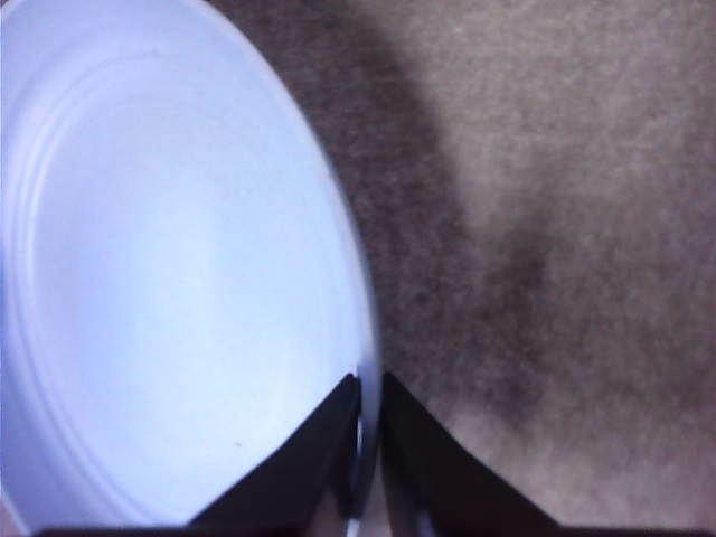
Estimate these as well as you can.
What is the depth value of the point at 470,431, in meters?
~0.122 m
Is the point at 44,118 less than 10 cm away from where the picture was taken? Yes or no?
No
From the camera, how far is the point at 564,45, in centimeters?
~10.2 cm
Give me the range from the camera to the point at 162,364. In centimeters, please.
~16.8 cm
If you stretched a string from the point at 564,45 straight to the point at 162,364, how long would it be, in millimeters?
~147 mm
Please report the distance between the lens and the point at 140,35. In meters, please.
~0.142 m
